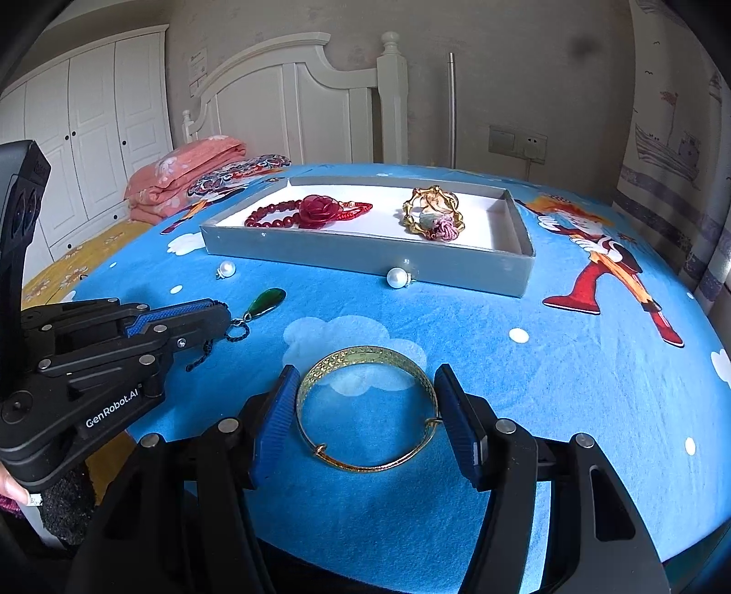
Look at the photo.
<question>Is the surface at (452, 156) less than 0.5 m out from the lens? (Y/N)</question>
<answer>N</answer>
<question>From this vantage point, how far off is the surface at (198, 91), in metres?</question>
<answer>1.078 m</answer>
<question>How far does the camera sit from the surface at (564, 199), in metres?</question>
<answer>0.380 m</answer>
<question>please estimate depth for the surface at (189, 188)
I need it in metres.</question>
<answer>0.741 m</answer>
